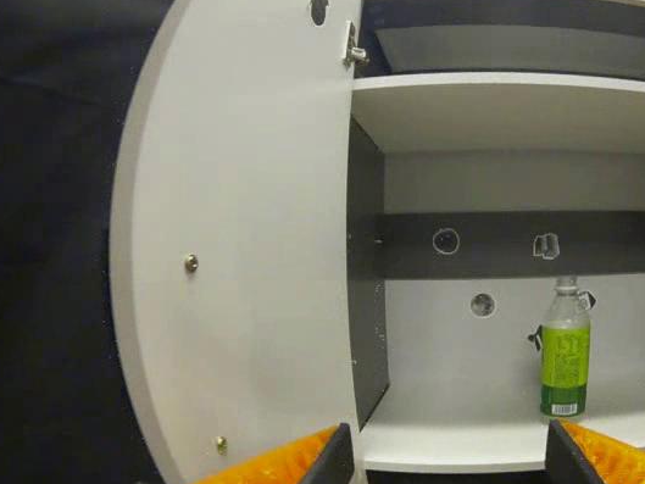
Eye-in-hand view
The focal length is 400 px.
| further back: the shelf at (466, 428) or point (322, 27) | The shelf at (466, 428). |
| lens-to-bottle at (563, 351) distance | 36.5 cm. |
| point (574, 256) depth estimate | 51.1 cm. |
| nearer of point (201, 134) and point (596, 328) | Point (201, 134). |
| far object point (335, 168) vs point (579, 182) | Point (579, 182). |
| viewer distance to point (196, 374) | 15.9 cm. |
